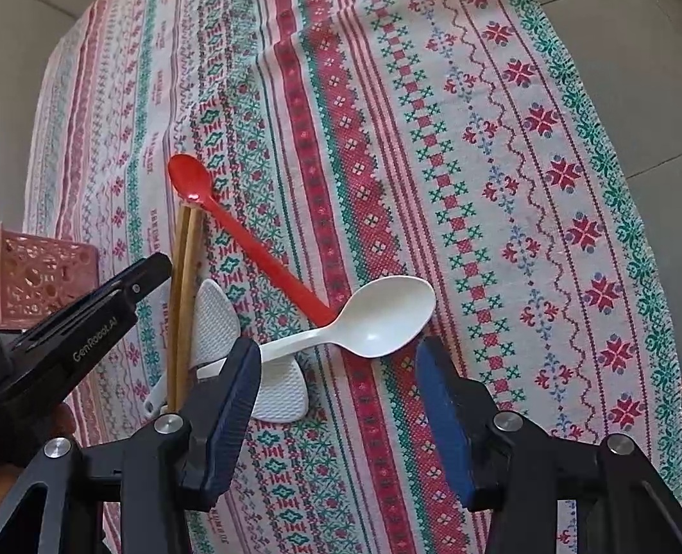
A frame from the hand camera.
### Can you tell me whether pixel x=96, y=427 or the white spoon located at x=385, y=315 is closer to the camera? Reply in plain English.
Of pixel x=96, y=427 and the white spoon located at x=385, y=315, the one in front from the camera's view is the white spoon located at x=385, y=315.

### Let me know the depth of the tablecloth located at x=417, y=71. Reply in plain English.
The camera sees the tablecloth located at x=417, y=71 at a depth of 18.8 cm.

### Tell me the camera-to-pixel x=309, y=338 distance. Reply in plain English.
Looking through the camera, pixel x=309, y=338 is about 19.4 cm away.

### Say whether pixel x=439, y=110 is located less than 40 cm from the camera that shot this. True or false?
True.

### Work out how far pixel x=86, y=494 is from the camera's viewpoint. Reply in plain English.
Pixel x=86, y=494 is at a depth of 6.2 cm.

